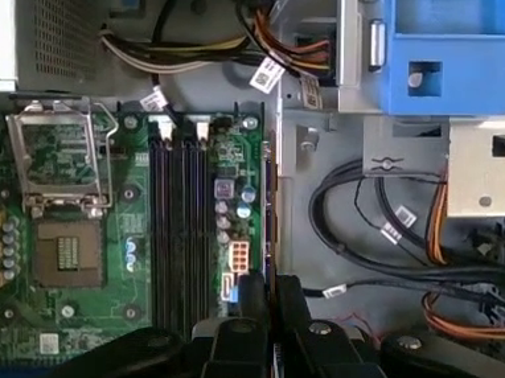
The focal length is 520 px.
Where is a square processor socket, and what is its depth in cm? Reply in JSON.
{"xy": [69, 245], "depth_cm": 32.0}
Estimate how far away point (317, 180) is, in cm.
33.7
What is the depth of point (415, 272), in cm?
31.4
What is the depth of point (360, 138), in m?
0.334
